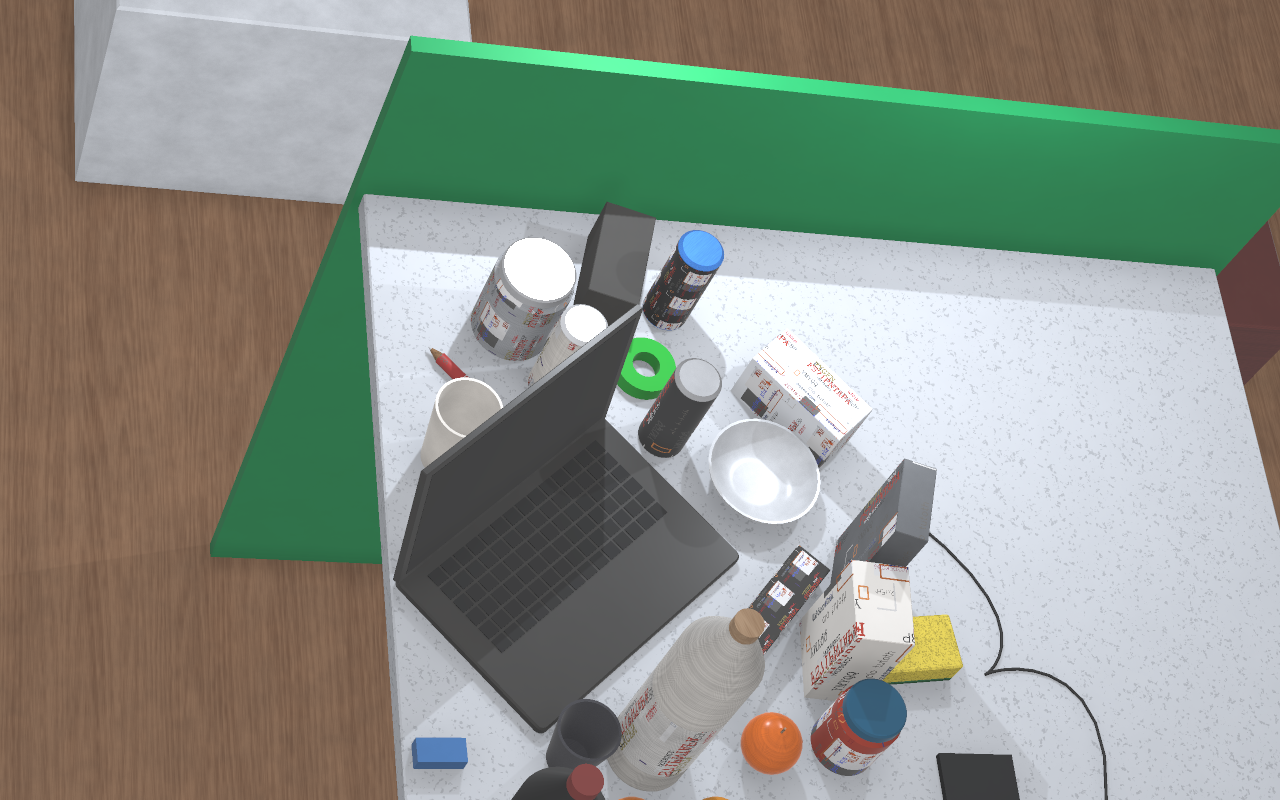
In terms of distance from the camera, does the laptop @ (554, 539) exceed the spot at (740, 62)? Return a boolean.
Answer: False
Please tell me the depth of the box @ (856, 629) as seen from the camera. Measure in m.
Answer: 2.69
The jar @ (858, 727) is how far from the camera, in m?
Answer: 2.69
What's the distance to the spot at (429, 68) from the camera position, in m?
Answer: 2.76
